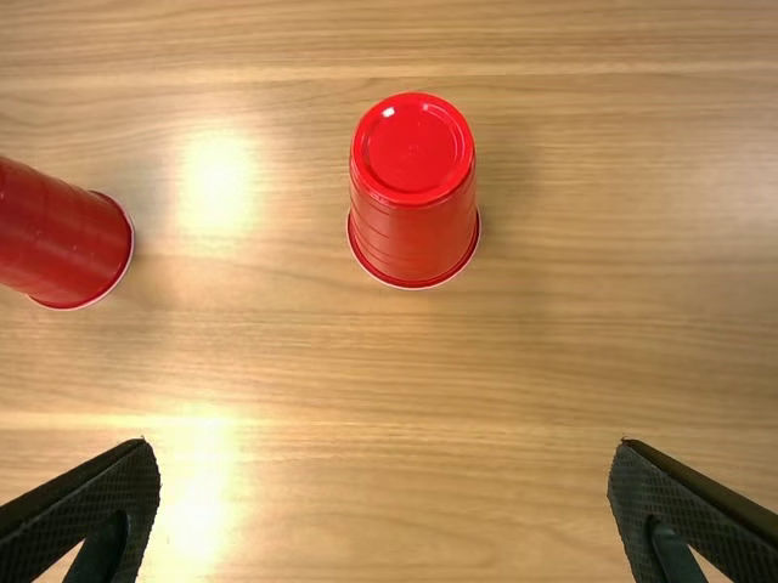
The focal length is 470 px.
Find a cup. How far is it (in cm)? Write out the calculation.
Location: (415, 221)
Edges: (350, 190), (475, 190)
Apparent size = 475 - 350 = 125 px
Real size ≈ 6.7 cm
Distance from the camera = focal length · real size / apparent size = 470 · 6.7 / 125 = 25.2 cm
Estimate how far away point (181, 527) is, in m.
0.312
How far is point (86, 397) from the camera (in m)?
0.335
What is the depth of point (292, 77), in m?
0.375
